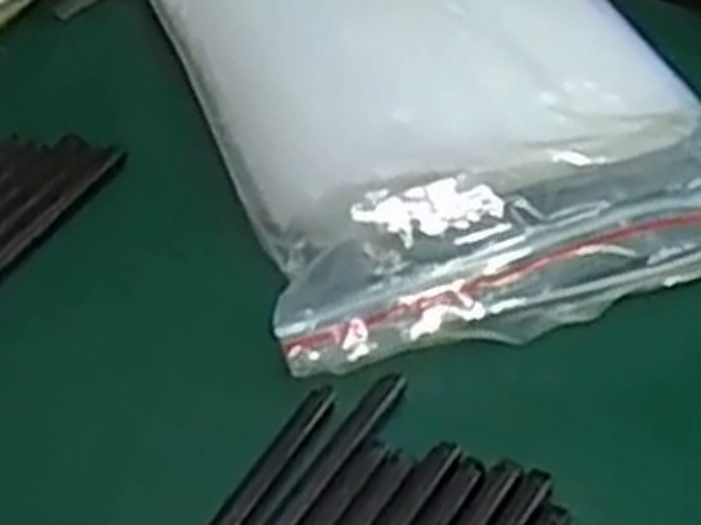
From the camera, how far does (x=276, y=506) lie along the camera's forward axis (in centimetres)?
32.9

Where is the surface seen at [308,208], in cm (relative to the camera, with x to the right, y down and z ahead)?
(-1.2, -1.5, 37.2)

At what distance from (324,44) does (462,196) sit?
86 mm

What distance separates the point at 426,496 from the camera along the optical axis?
1.081 feet

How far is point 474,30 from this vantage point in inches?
16.53

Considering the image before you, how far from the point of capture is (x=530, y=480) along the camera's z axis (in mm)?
333

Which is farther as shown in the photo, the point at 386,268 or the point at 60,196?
the point at 60,196

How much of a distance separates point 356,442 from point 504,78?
0.13m

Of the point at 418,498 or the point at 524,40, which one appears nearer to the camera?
the point at 418,498

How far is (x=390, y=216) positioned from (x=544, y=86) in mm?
75

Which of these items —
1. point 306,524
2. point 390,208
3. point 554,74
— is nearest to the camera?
point 306,524

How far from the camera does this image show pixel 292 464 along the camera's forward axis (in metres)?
0.34

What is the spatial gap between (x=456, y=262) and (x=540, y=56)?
0.09 meters

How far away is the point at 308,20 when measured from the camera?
0.43m

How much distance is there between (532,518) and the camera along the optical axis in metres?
0.33

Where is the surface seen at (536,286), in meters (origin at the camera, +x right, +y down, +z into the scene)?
(0.050, 0.006, 0.356)

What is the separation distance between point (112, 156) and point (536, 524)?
18.8 centimetres

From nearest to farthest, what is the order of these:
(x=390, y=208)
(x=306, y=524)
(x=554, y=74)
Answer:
(x=306, y=524)
(x=390, y=208)
(x=554, y=74)

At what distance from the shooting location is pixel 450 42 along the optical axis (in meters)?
0.41

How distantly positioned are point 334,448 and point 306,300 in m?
0.04

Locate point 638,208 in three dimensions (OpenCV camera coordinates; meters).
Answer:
(0.080, -0.015, 0.369)

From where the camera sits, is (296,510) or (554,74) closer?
(296,510)

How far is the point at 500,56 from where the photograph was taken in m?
0.41
